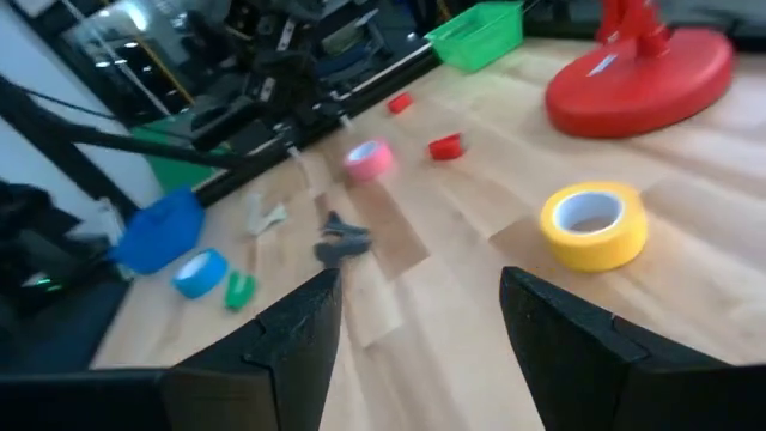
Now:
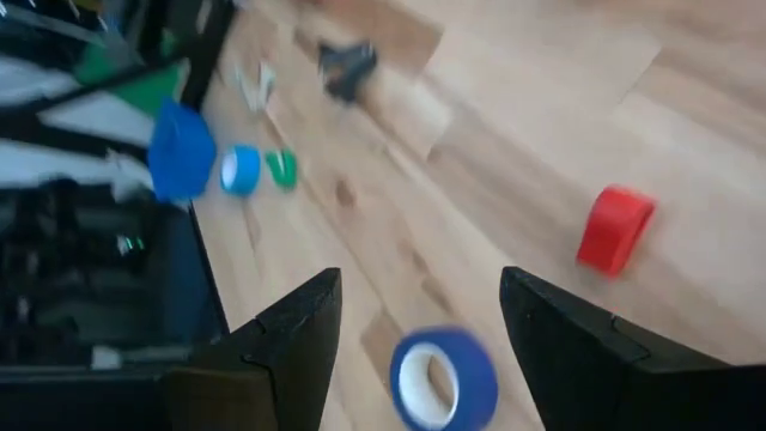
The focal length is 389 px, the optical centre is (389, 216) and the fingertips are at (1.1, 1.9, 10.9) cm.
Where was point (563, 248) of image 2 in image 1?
out of view
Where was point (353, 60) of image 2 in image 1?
[350, 239]
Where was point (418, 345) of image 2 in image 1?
out of view
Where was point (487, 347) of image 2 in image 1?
out of view
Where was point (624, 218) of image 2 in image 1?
out of view
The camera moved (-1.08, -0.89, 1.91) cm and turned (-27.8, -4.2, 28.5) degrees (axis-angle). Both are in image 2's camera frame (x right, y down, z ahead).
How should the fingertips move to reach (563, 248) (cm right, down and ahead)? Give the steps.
Same point in image 1: out of view, so can't triangulate
Depth: about 19.9 cm
Right of the camera = (x - centre x) * depth / focal length = (563 - 389) * 19.9 / 389 = 8.9 cm
Down from the camera = (y - centre y) * depth / focal length = (248 - 216) * 19.9 / 389 = 1.6 cm
Offset = (right, down, depth) - fingertips = (8.9, 1.6, 19.9) - (1.1, 1.9, 10.9) = (7.8, -0.3, 9.0) cm
Between the fingers? no
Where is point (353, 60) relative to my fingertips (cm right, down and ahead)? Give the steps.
Same point in image 1: (350, 239)
Lens distortion: small
With the camera's turn undone = (350, 239) rotated by (27.8, 4.2, -28.5) degrees = (344, 59)
Shift in x = 344 - 353 = -9 px, too small to triangulate
Depth: about 32.7 cm
Right of the camera = (x - centre x) * depth / focal length = (353 - 389) * 32.7 / 389 = -3.0 cm
Down from the camera = (y - centre y) * depth / focal length = (60 - 216) * 32.7 / 389 = -13.1 cm
Offset = (right, down, depth) - fingertips = (-3.0, -13.1, 32.7) - (1.1, 1.9, 10.9) = (-4.1, -15.0, 21.8) cm
Between the fingers? no
